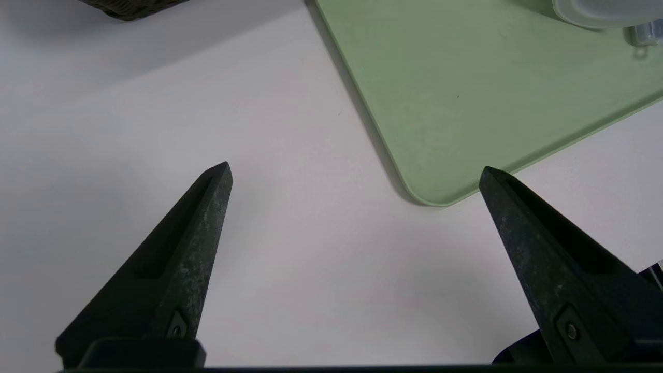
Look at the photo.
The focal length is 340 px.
[request] depth of the spot at pixel <498, 309>
[reply] 30.3 centimeters
[request] How much is the distance from the spot at pixel <288, 311> to the spot at pixel <498, 309>?
[reply] 19.0 centimeters
[request] Estimate the distance from the camera to the spot at pixel <255, 232>.
[reply] 29.2 centimeters
[request] What's the distance from my viewpoint to the spot at pixel <511, 69>?
[reply] 32.3 centimeters
[request] Depth reading at the spot at pixel <288, 311>?
[reply] 28.7 centimeters
[request] Guess how far the spot at pixel <104, 193> is from the lens.
[reply] 28.5 centimeters
[request] Is the spot at pixel <78, 147> at less than 40 centimeters from the camera? Reply YES or NO.
[reply] YES
[request] How far is the spot at pixel <538, 148> from where the picture was taken?
[reply] 31.8 centimeters
